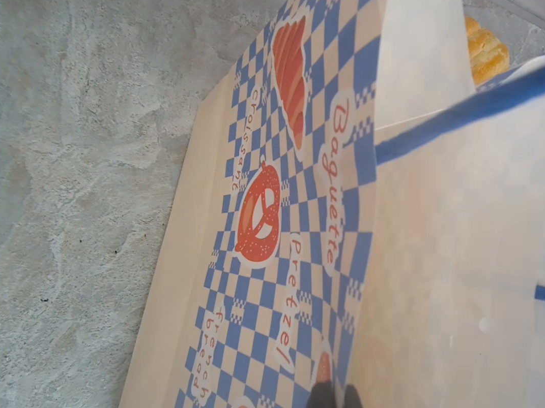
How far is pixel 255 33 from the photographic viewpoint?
13.75 inches

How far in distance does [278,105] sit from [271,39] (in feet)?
0.139

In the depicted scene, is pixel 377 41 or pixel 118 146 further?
pixel 118 146

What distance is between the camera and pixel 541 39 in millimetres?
509

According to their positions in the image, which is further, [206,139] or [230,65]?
[230,65]

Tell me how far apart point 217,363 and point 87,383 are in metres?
0.191

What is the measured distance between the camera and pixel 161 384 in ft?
0.836

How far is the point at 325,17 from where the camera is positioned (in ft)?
0.378

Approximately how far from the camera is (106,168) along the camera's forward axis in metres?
0.315

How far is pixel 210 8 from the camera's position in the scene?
0.337 meters

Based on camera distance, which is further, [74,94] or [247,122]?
[74,94]

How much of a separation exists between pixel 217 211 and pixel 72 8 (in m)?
0.212

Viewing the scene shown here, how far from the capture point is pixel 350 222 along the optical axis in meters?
0.089

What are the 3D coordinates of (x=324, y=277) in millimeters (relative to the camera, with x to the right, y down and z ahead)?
(16, 21, 101)

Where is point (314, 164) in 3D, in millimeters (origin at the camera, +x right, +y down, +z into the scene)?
(15, -12, 116)

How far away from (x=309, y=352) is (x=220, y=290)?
9.5 centimetres

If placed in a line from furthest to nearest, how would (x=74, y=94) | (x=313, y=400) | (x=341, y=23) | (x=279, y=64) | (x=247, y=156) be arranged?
(x=74, y=94) > (x=247, y=156) > (x=279, y=64) > (x=341, y=23) > (x=313, y=400)

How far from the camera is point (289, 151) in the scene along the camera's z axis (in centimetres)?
14.1

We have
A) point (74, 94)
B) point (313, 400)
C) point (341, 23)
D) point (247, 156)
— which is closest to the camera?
point (313, 400)

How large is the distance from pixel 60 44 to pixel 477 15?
0.513 meters

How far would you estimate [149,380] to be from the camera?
276 mm

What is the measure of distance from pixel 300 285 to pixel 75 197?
254mm

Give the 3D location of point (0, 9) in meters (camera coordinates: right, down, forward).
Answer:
(-0.199, -0.138, 0.293)
